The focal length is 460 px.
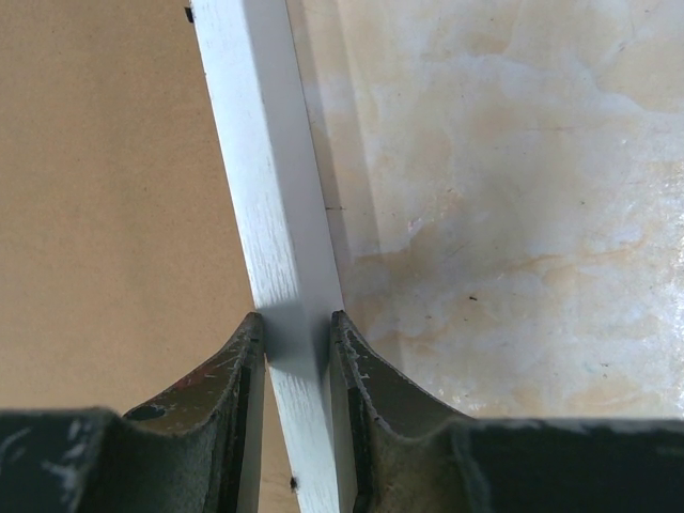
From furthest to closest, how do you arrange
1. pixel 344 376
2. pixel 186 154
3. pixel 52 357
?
pixel 52 357, pixel 186 154, pixel 344 376

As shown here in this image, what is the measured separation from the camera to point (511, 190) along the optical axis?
0.130 metres

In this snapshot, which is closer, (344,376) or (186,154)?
(344,376)

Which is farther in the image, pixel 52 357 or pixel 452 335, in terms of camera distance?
pixel 52 357

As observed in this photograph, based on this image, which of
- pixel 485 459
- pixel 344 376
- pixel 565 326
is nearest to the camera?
pixel 485 459

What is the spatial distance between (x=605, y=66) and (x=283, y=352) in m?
0.117

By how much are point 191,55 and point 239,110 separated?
0.033m

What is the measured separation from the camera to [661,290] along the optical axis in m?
0.120

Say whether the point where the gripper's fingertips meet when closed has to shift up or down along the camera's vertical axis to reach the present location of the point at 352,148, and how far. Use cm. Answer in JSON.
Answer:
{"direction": "up", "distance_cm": 5.6}

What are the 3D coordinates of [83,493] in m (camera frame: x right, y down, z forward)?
(-0.019, 0.017, 0.032)

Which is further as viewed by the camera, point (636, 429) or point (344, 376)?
point (344, 376)

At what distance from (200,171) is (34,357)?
14.8cm

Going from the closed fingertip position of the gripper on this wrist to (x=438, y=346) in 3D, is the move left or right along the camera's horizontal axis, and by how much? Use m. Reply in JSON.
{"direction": "right", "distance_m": 0.044}

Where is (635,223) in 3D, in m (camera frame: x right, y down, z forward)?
(0.073, -0.008, 0.120)

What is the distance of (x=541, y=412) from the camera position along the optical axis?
13.9 cm

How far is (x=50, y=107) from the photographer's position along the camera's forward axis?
18.1 cm

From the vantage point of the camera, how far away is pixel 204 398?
0.261ft

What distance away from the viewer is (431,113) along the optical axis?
0.442ft

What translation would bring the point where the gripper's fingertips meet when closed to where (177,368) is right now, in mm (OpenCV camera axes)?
(-54, 24, 36)

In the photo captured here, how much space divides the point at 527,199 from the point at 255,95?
82 millimetres

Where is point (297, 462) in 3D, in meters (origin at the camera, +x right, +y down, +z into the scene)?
(-0.015, 0.069, 0.154)

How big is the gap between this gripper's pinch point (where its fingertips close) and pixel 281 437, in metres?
0.054

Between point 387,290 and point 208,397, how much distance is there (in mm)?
83

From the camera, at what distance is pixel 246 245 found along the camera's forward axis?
14.3 centimetres

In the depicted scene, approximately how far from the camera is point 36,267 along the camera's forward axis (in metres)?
0.206

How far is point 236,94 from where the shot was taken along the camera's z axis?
13.6 centimetres

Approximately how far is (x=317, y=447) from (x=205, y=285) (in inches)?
2.72
